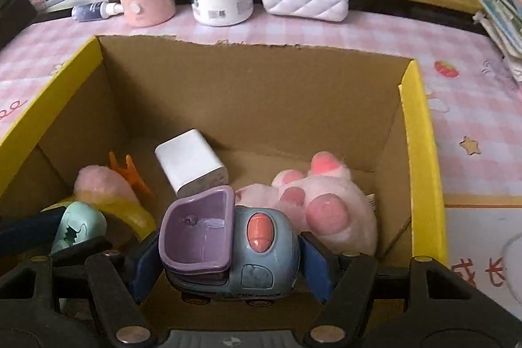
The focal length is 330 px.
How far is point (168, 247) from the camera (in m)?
0.113
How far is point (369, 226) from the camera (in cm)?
16.5
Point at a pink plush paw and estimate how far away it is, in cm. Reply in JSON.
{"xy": [326, 212], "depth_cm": 15.6}
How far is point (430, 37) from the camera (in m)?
0.409
